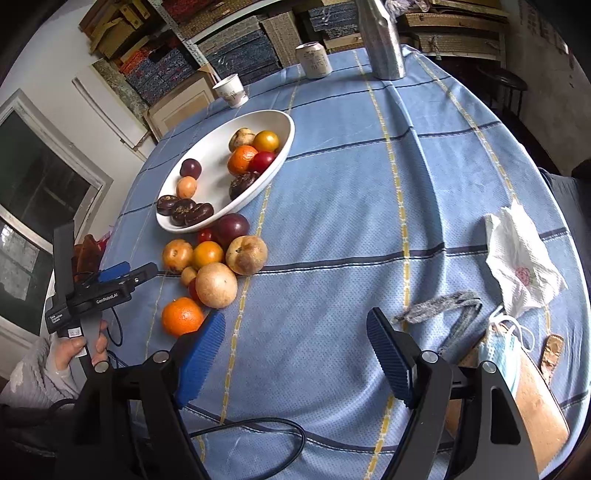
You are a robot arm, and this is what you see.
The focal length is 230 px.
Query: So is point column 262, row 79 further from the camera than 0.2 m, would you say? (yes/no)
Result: Yes
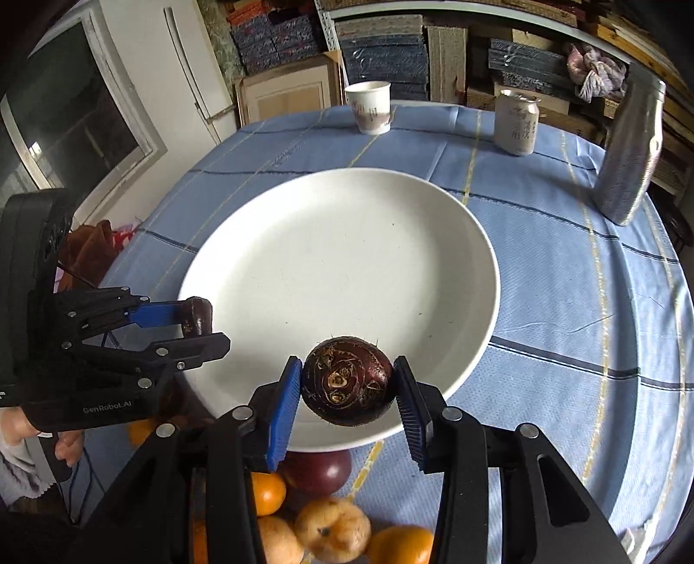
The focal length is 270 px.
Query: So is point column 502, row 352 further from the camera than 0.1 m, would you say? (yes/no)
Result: Yes
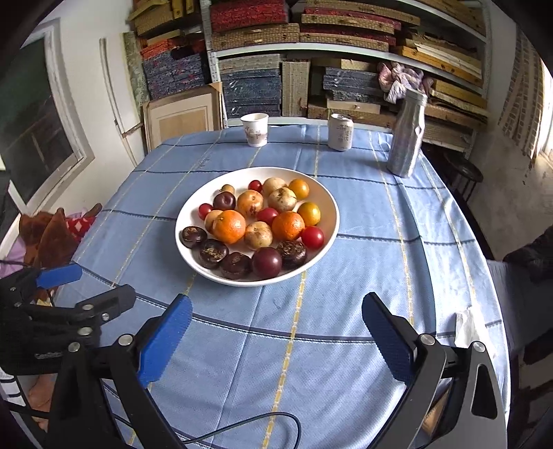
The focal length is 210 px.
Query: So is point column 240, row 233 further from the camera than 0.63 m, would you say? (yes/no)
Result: No
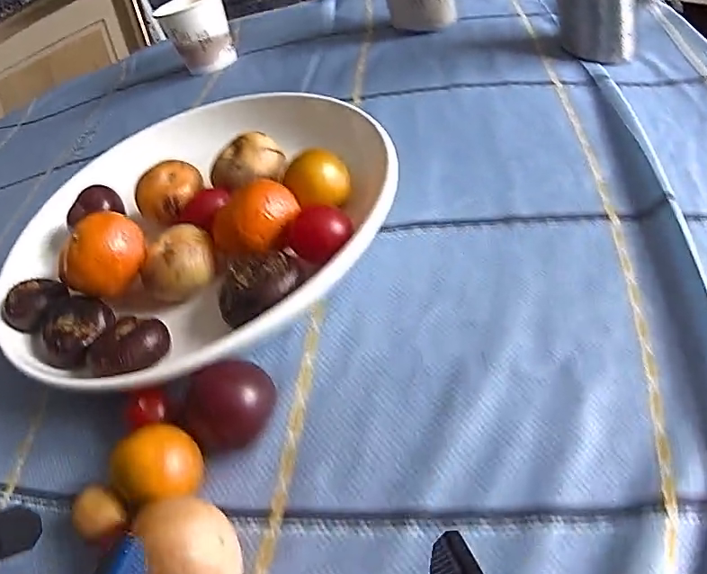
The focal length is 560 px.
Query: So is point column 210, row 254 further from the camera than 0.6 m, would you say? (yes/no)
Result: No
